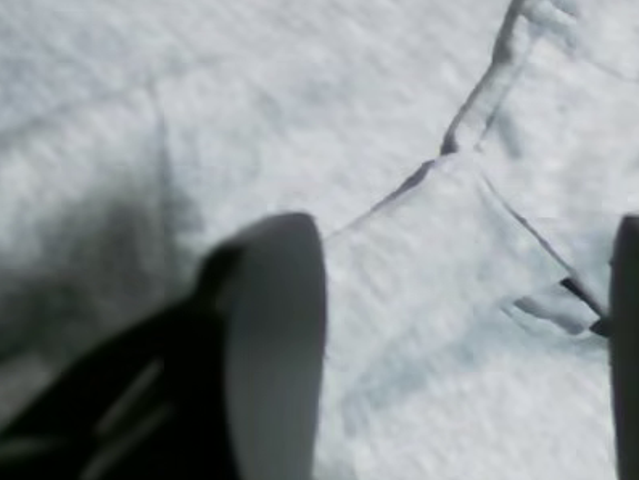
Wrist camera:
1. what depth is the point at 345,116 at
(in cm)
23.1 centimetres.
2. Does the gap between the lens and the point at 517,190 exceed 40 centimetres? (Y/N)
N.
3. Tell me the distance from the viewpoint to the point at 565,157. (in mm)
225 millimetres.
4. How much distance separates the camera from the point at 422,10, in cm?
23.9 centimetres.
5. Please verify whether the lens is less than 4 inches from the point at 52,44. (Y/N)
N.
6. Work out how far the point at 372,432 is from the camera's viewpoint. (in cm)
20.9 centimetres.
